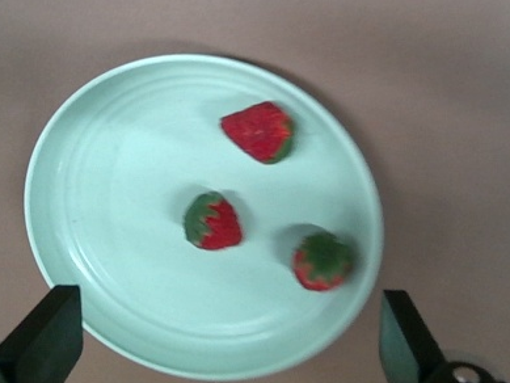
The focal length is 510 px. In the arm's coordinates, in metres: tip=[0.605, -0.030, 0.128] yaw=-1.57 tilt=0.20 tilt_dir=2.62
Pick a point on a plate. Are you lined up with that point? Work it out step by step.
Plate: pixel (117, 186)
Going straight down, the gripper lands at: (268, 176)
Offset right in the picture: about -0.090 m
Offset up in the picture: about -0.008 m
Picture right, in the arm's axes = (cos(yaw), sin(yaw)) = (cos(-1.57), sin(-1.57)) = (0.001, -1.000)
Picture up, in the arm's axes = (-sin(yaw), cos(yaw)) = (1.000, 0.001)
Move = offset right * picture right + offset up * picture up = -0.090 * (0.001, -1.000) + (-0.008) * (1.000, 0.001) = (-0.008, 0.090) m
Goal = tip + move = (0.605, -0.030) + (-0.008, 0.090) = (0.597, 0.060) m
Length of the move = sqrt((-0.008)^2 + 0.090^2) = 0.090 m
Lined up (within 0.02 m)? 0.090 >= 0.02, so no
